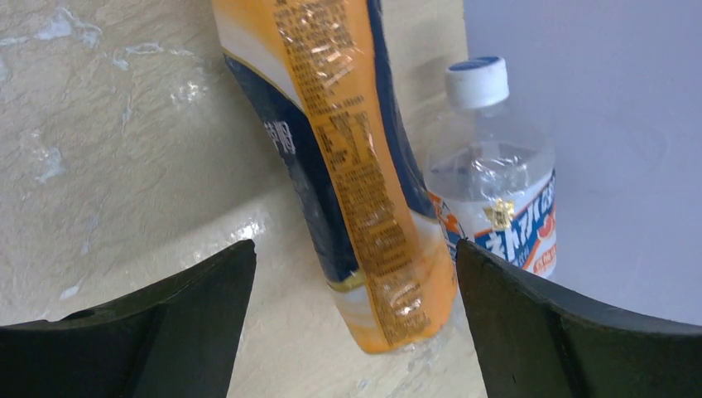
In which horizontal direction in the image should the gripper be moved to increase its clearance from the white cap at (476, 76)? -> left
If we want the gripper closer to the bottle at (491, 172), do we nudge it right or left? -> right
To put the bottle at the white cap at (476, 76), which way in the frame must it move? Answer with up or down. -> up
